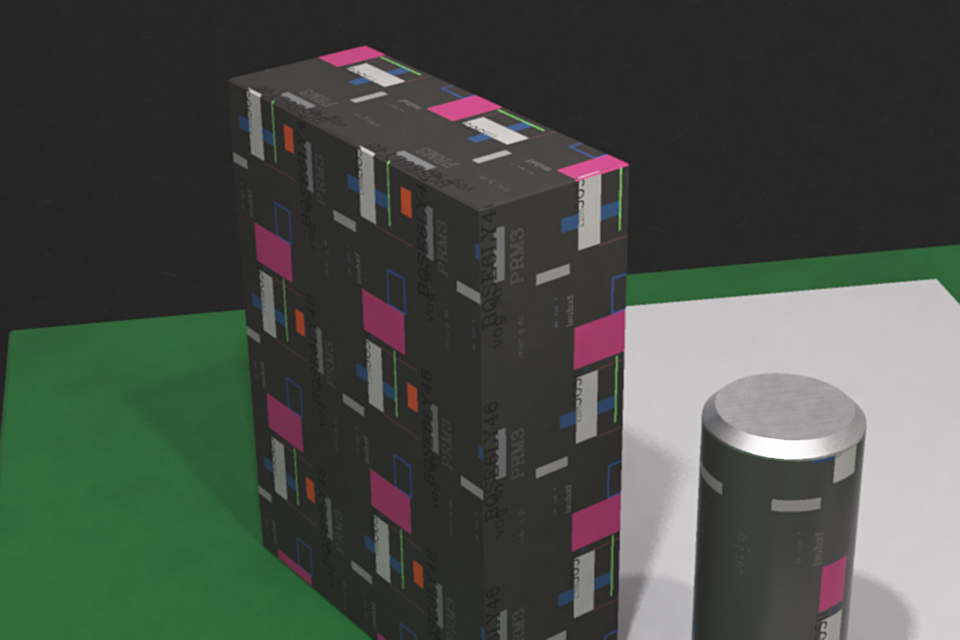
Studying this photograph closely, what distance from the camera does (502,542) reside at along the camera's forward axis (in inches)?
25.43

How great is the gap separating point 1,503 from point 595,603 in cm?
28.4

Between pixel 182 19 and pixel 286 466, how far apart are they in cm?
317.2

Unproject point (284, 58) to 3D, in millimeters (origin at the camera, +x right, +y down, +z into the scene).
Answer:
(-369, -494, 3583)

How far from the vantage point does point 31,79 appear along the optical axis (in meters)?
3.495

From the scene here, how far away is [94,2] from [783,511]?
3.506 metres

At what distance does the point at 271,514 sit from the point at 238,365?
173 millimetres

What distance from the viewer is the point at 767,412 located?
0.612 metres

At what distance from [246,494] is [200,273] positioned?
1.939 meters

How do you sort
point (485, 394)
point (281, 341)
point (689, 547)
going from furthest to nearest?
point (689, 547) > point (281, 341) > point (485, 394)

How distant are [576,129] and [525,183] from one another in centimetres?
264.8

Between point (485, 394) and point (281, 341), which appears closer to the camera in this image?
point (485, 394)

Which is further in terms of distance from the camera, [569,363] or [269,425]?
[269,425]

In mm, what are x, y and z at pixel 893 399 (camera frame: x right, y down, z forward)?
(195, 37, 893)

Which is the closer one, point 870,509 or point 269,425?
point 269,425

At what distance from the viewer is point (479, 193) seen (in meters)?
0.596

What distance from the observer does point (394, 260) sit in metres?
0.635

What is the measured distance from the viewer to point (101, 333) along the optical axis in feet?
3.167

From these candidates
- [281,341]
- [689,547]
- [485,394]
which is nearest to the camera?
[485,394]

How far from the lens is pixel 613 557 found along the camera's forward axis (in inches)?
26.95

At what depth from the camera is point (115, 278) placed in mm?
2724

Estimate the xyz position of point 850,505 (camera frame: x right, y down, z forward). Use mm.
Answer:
(120, 60, 613)

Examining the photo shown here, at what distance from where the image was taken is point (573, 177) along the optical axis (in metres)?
0.607
